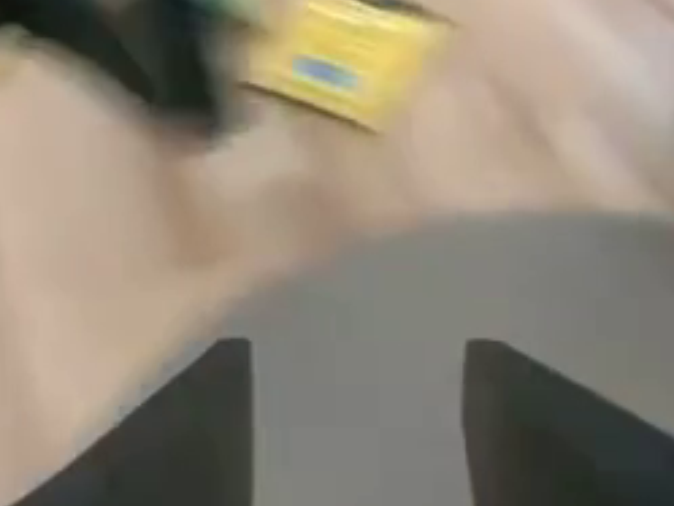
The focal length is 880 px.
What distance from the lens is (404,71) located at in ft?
1.291

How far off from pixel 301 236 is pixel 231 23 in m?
0.126

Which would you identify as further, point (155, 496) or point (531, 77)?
point (531, 77)

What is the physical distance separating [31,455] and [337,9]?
9.48 inches

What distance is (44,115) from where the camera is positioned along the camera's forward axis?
15.17 inches

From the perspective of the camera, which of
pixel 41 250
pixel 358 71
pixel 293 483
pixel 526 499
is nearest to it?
pixel 526 499

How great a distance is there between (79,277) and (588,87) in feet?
0.761

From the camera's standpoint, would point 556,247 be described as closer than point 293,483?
No

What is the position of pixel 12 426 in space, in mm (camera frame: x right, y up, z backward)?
(-117, -62, -311)

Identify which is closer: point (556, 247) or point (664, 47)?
point (556, 247)

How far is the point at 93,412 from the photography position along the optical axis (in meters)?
0.313

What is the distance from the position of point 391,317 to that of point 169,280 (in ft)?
0.287

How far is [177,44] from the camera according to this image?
19.4 centimetres

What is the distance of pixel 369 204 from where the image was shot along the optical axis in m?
0.359

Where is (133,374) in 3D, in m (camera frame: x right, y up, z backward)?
(-0.075, -0.045, -0.321)

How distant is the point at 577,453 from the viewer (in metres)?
0.078

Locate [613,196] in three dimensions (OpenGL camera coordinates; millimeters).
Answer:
(110, 23, -360)

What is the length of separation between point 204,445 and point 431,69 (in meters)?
0.341

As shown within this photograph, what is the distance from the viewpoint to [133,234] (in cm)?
35.2

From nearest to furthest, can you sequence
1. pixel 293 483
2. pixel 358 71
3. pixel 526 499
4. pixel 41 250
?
pixel 526 499 < pixel 293 483 < pixel 41 250 < pixel 358 71

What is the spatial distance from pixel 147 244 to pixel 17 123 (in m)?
0.093

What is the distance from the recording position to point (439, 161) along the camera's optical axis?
370mm

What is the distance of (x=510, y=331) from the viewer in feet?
1.080
